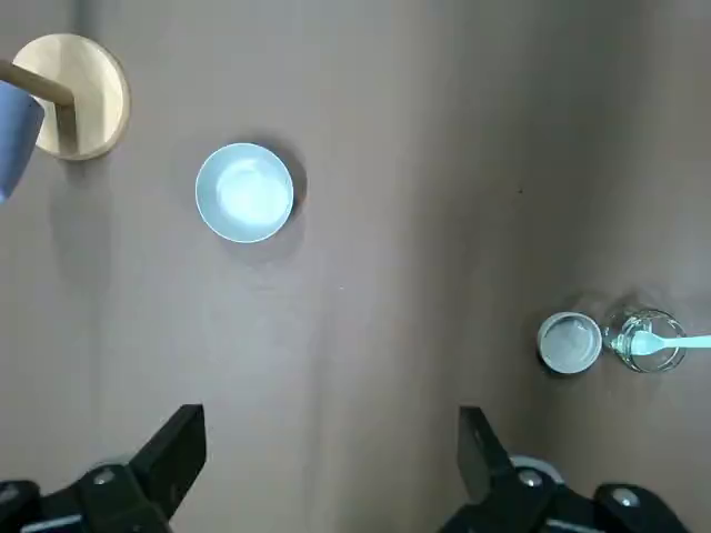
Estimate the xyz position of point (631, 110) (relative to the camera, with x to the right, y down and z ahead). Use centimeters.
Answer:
(35.6, -21.1, 55.5)

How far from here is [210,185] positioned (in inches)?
21.68

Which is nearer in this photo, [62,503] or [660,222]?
[62,503]

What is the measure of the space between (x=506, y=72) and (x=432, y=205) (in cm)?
19.3

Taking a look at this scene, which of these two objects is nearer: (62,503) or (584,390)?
(62,503)

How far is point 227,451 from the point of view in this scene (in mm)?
614

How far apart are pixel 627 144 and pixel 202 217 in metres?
0.556

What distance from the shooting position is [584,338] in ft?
1.912

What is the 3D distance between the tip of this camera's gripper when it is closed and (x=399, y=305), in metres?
0.437

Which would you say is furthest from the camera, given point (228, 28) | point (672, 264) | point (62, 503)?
point (672, 264)

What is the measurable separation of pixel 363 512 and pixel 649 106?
0.680 metres

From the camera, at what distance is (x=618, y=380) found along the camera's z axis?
60.3 centimetres

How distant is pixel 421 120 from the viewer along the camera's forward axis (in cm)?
55.7

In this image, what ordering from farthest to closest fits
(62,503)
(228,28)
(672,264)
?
(672,264) → (228,28) → (62,503)

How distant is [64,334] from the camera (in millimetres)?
592

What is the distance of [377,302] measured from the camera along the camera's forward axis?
58.7cm

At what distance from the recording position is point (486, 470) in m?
0.106

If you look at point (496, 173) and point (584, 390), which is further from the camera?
point (584, 390)

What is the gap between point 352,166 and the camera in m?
0.564

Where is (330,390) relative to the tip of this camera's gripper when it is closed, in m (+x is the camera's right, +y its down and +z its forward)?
(-0.029, 0.114, 0.446)

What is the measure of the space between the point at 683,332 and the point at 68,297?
2.763ft

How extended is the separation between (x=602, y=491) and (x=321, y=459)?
22.72 inches

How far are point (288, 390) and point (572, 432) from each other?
1.343 ft

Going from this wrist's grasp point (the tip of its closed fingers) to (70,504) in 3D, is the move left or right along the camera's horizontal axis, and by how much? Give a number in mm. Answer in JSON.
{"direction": "left", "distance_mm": 52}

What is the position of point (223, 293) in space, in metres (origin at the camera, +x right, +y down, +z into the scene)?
(-0.181, 0.029, 0.586)

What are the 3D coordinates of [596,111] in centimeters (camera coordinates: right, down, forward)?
(31.0, -21.0, 55.5)

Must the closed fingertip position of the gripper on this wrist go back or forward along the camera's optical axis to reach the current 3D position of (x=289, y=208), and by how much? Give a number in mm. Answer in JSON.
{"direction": "forward", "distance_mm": 384}
